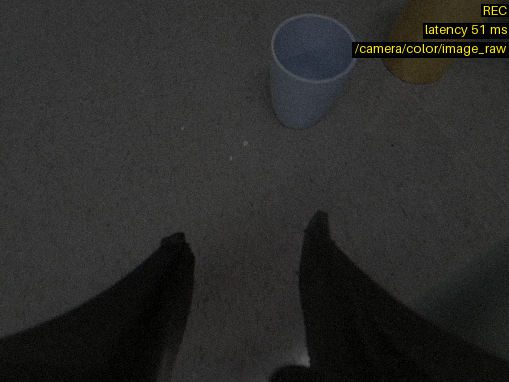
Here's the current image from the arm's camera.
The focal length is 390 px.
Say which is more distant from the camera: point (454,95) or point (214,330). point (454,95)
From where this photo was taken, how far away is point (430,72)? roughly 448 millimeters
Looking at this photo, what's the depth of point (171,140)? roughly 428 millimeters
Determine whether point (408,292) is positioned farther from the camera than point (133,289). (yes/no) yes
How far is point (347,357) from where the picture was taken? roughly 83 millimeters
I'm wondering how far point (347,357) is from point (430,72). roughly 435 millimeters
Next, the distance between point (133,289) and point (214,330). roughly 293 millimeters
